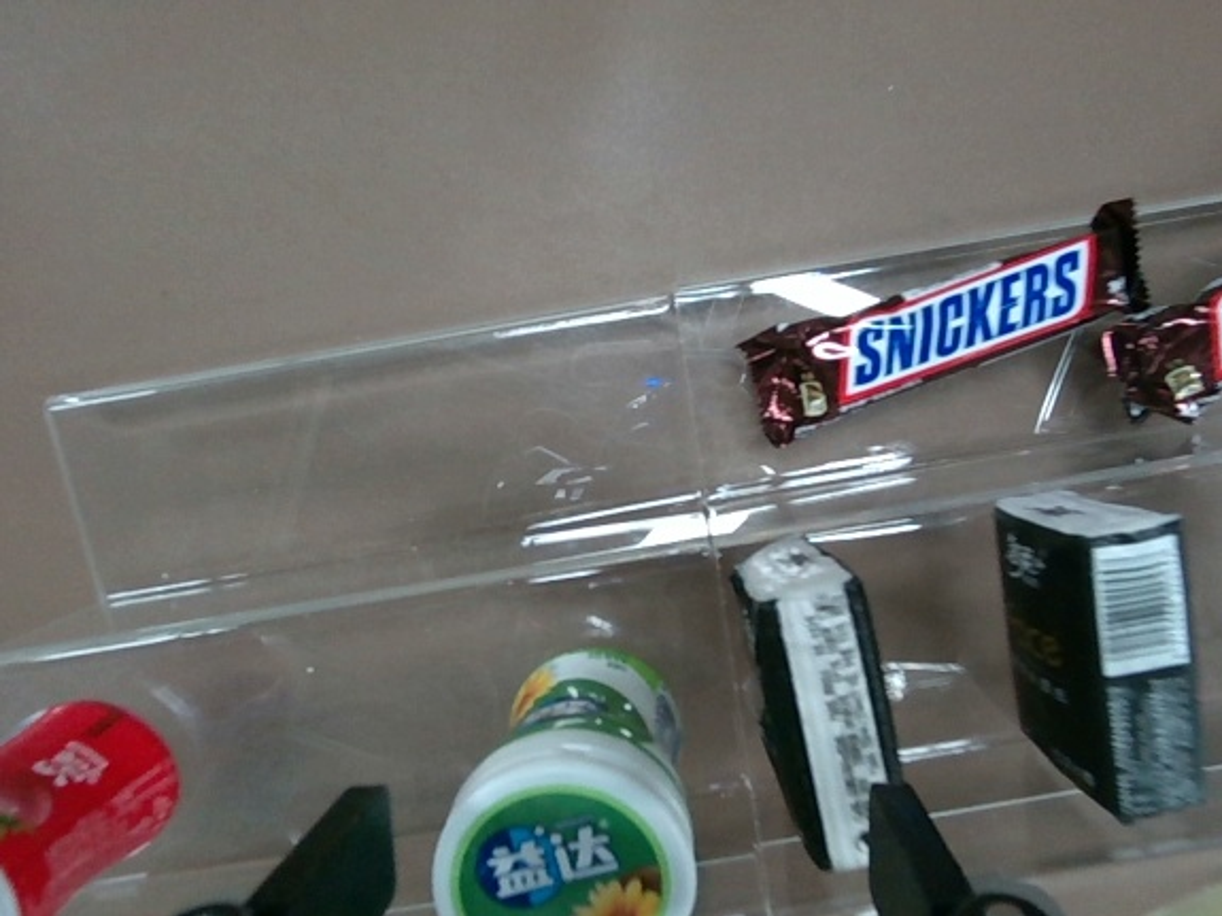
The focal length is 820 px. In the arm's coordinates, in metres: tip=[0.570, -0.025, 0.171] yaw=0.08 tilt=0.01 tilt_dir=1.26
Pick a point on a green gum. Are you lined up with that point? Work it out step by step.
Green gum: at (566, 874)
Spot straight below the gripper: (644, 749)
Error right in the image ≈ -0.016 m
Error up in the image ≈ -0.023 m
Image right, in the arm's axes = (cos(yaw), sin(yaw)) = (cos(0.08), sin(0.08)) = (0.997, 0.080)
Image up, in the arm's axes = (-sin(yaw), cos(yaw)) = (-0.080, 0.997)
Move = error right × image right + error up × image up = -0.016 × (0.997, 0.080) + (-0.023) × (-0.080, 0.997) = (-0.014, -0.024) m
Goal = tip + move = (0.570, -0.025) + (-0.014, -0.024) = (0.556, -0.049) m
Distance to move = √((-0.014)² + (-0.024)²) = 0.028 m
Lined up (within 0.02 m)? 0.028 ≥ 0.02, so no
